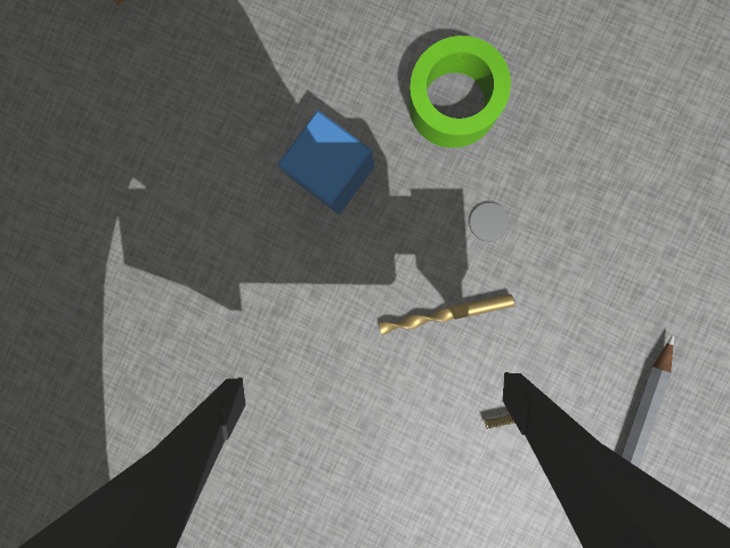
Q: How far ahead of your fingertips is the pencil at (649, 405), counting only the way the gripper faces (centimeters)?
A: 2.9
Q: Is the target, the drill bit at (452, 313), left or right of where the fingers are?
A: right
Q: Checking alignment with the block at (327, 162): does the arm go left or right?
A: left
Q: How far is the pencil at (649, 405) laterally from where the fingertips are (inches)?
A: 5.4 right
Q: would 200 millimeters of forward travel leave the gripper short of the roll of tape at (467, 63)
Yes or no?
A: No.
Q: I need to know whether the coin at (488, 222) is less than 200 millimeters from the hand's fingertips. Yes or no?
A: Yes.
